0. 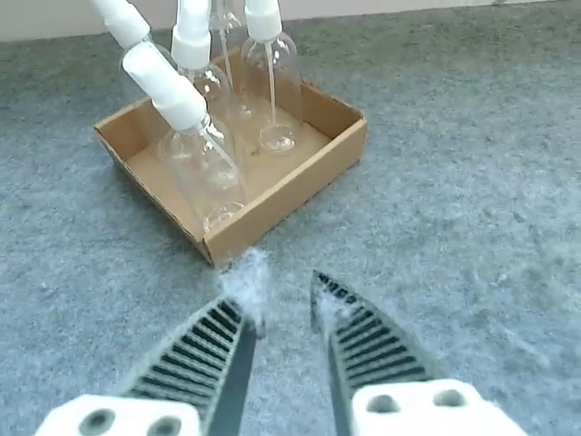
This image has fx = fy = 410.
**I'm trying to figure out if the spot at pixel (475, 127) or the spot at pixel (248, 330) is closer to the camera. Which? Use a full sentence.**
Looking at the spot at pixel (475, 127) and the spot at pixel (248, 330), the camera sits closer to the spot at pixel (248, 330).

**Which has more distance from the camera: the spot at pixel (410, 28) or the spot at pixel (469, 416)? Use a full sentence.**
From the camera's viewpoint, the farther of the spot at pixel (469, 416) and the spot at pixel (410, 28) is the spot at pixel (410, 28).

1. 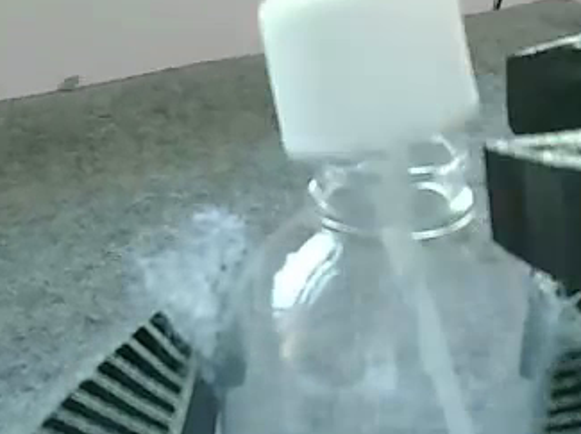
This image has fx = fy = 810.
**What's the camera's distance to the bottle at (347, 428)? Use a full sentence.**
From the lens, the bottle at (347, 428) is about 11.0 cm away.

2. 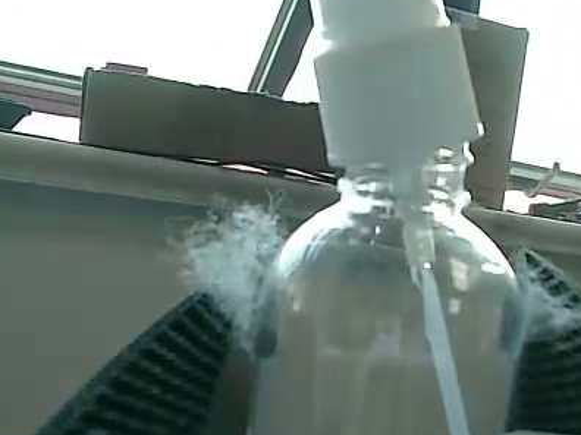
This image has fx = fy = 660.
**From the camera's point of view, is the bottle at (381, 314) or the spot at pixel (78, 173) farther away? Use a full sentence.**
Comparing how far the spot at pixel (78, 173) and the bottle at (381, 314) are from the camera, the farther is the spot at pixel (78, 173).

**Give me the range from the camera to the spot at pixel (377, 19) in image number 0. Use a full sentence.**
Along the camera's viewing axis, the spot at pixel (377, 19) in image number 0 is 41.0 cm out.

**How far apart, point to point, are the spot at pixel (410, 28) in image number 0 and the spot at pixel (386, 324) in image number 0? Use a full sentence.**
The Euclidean distance from the spot at pixel (410, 28) in image number 0 to the spot at pixel (386, 324) in image number 0 measures 37.6 cm.

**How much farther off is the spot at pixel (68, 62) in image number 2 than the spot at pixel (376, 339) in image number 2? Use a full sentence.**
The additional distance from the camera to the spot at pixel (68, 62) in image number 2, beyond the spot at pixel (376, 339) in image number 2, is 72.8 cm.

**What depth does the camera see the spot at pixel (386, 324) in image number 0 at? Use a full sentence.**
From where the picture was taken, the spot at pixel (386, 324) in image number 0 is about 10.0 cm away.

